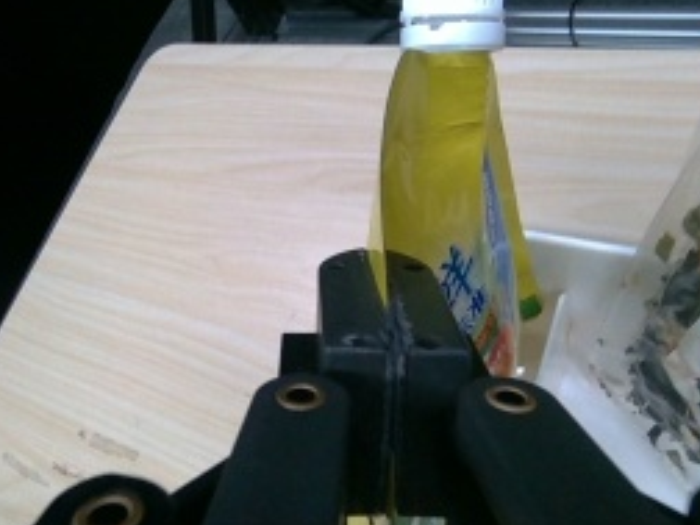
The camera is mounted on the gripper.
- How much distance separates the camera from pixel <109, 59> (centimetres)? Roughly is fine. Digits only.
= 115
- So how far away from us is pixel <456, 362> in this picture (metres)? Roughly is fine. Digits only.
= 0.08
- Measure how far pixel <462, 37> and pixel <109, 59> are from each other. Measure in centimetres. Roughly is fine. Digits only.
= 122
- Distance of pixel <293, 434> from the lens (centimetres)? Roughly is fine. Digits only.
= 7
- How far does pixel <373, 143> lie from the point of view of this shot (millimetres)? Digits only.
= 394
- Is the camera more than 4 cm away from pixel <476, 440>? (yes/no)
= yes
